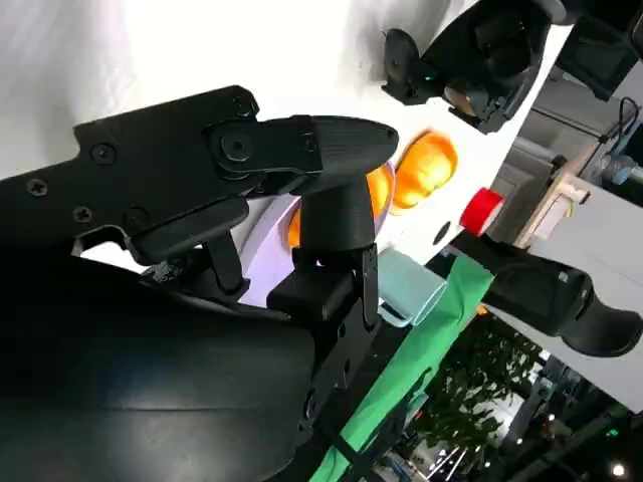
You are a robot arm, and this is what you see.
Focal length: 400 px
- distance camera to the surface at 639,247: 2.1 m.
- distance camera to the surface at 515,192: 2.1 m.
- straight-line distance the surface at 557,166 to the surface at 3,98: 2.3 m.
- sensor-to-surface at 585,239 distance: 2.2 m.
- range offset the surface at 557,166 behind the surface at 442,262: 0.8 m.
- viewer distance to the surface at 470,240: 1.5 m.
